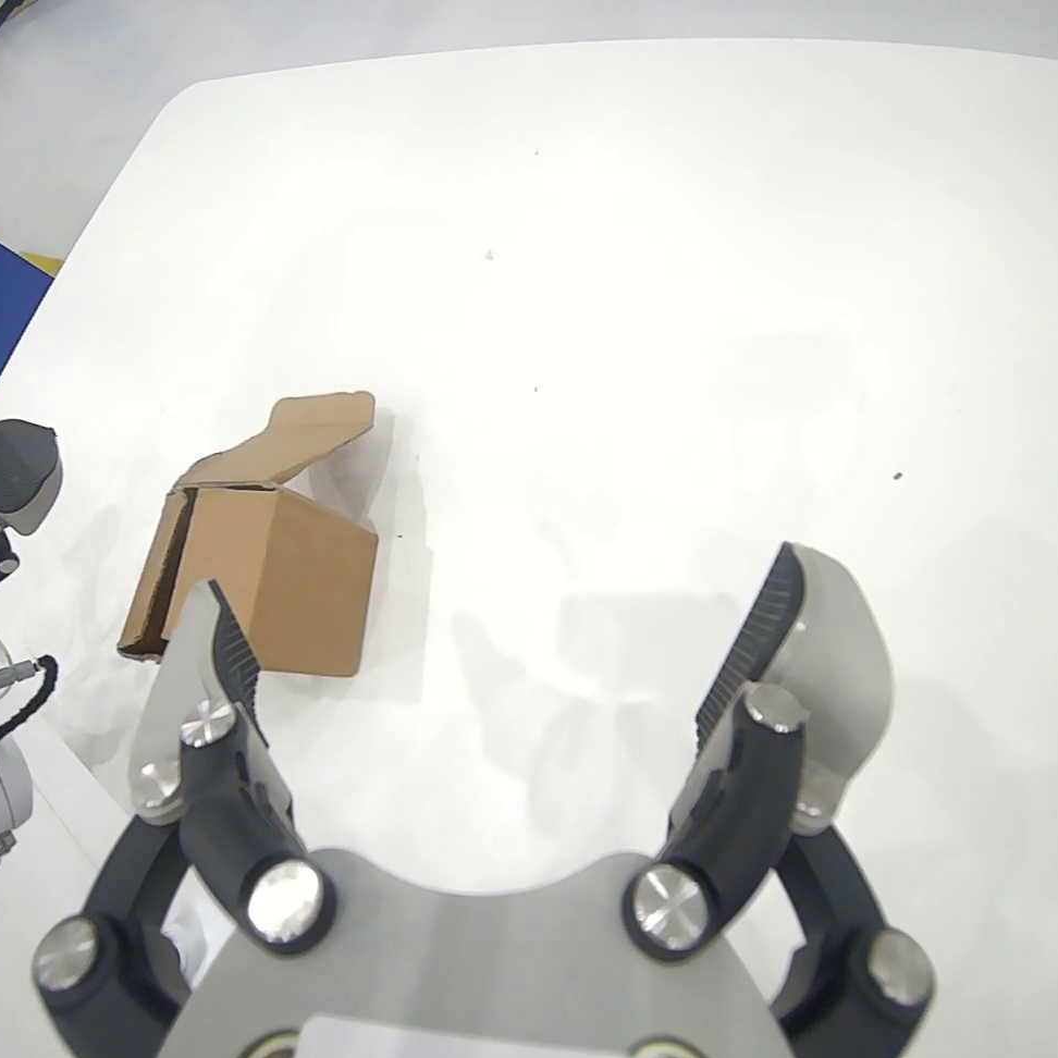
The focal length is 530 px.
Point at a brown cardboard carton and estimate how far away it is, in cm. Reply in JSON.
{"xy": [294, 568], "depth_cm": 24.7}
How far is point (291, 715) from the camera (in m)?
0.29
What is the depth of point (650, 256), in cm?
28.4
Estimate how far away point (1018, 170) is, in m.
0.23
